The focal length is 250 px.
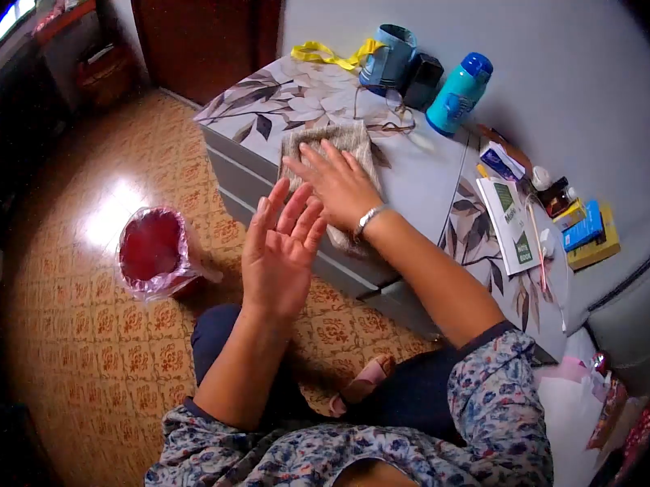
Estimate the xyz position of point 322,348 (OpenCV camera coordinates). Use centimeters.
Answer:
(-0.7, 33.9, 75.9)

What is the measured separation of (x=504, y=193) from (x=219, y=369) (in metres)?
0.61

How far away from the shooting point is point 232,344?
9.84 inches

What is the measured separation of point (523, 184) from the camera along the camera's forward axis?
49.1 centimetres

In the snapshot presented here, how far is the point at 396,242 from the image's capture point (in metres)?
0.29

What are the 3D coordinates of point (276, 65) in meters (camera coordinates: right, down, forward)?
(-0.111, -0.422, 0.476)

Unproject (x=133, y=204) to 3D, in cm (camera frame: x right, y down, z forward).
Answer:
(-76.3, -15.3, 78.0)

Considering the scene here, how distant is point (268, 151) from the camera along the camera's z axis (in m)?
0.38

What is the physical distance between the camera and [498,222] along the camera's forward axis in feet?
1.35

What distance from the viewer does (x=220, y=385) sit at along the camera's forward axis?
9.41 inches

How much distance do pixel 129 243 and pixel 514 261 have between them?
2.960ft

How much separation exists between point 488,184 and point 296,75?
477 mm

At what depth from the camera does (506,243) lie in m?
0.40

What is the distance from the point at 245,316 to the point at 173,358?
645 millimetres

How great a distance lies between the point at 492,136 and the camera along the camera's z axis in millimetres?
469

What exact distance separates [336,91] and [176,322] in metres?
0.81

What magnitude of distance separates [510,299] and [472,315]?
212mm

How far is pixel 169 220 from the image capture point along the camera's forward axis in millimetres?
573
